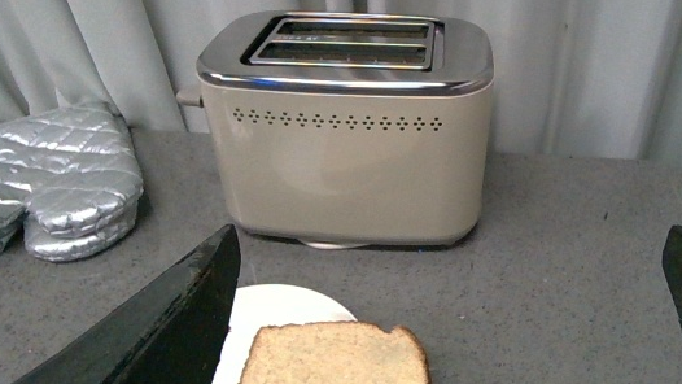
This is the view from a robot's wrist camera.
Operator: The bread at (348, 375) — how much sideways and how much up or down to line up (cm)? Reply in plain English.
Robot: Shift 4.3 centimeters left and 25.2 centimeters down.
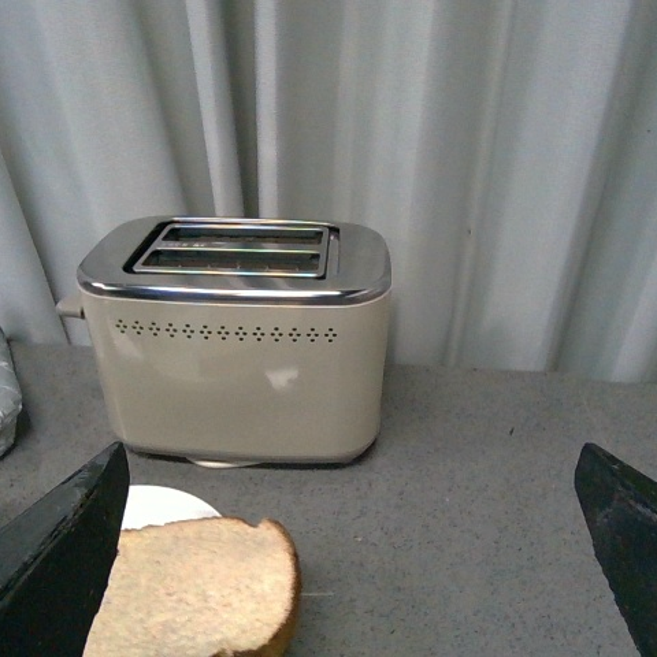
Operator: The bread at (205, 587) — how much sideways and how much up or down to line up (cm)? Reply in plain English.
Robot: Shift 6.0 centimeters left and 21.2 centimeters down.
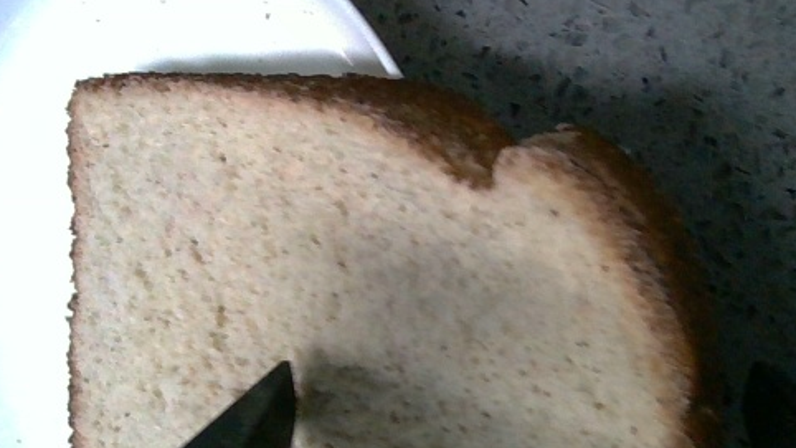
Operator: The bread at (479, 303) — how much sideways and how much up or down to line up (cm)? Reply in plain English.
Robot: Shift 0.5 centimeters left and 2.0 centimeters up.
